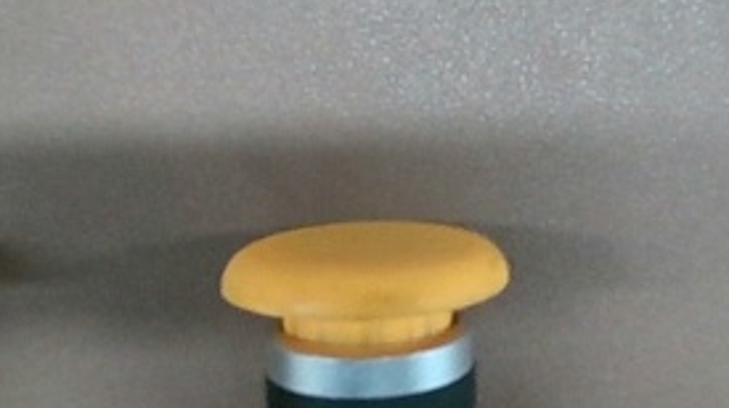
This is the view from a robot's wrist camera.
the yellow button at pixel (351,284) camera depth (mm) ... 138
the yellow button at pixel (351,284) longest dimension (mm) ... 40
